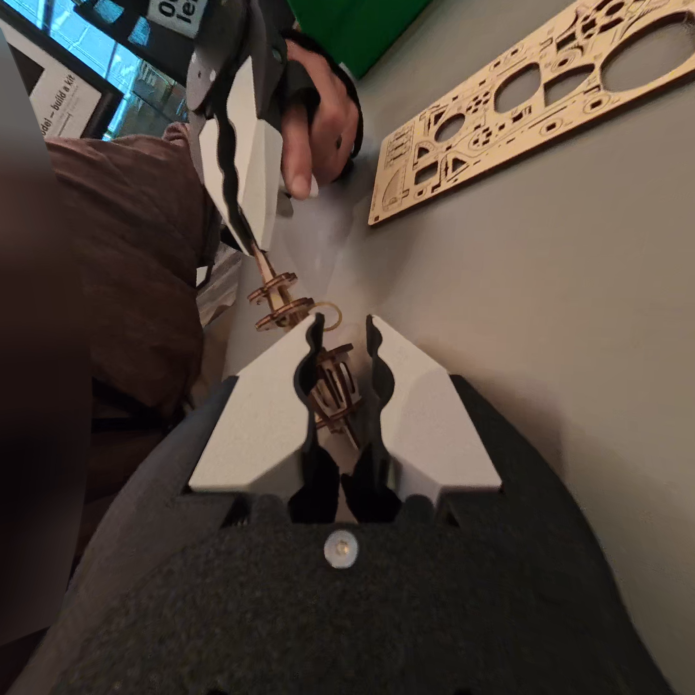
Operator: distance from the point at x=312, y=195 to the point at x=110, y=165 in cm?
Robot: That's roughly 30.1 centimetres.
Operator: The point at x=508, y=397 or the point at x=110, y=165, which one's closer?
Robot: Should be the point at x=508, y=397.
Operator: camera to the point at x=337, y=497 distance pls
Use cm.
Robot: Roughly 16.7 centimetres from the viewpoint.
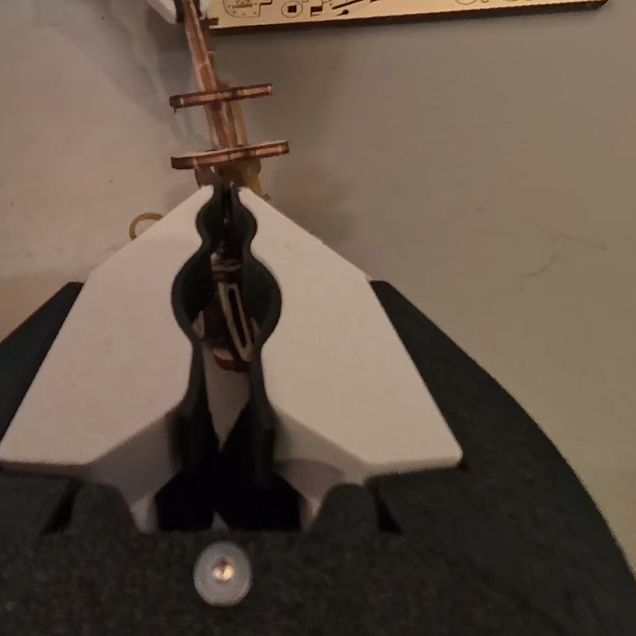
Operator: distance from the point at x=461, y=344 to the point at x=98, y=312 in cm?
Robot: That's roughly 13.0 centimetres.
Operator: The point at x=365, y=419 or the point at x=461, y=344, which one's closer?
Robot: Should be the point at x=365, y=419.
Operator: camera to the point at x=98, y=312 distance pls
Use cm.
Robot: Roughly 8.3 centimetres from the viewpoint.
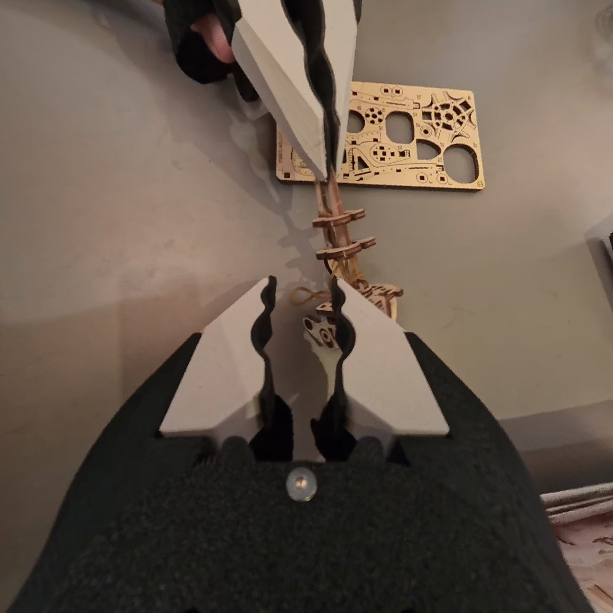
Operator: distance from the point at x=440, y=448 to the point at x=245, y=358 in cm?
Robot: That's roughly 5.8 centimetres.
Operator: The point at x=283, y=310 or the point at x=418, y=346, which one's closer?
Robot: Should be the point at x=418, y=346.
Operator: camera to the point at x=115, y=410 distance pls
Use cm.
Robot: Roughly 16.4 centimetres from the viewpoint.
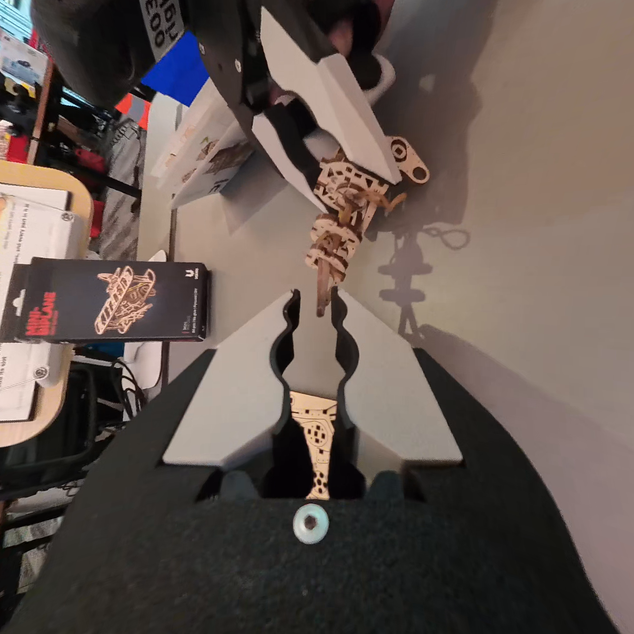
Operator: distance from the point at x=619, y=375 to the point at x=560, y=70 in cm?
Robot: That's roughly 15.5 centimetres.
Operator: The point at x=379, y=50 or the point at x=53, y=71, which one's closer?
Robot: Should be the point at x=379, y=50.
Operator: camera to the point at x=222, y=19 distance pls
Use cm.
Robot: Roughly 16.1 centimetres from the viewpoint.
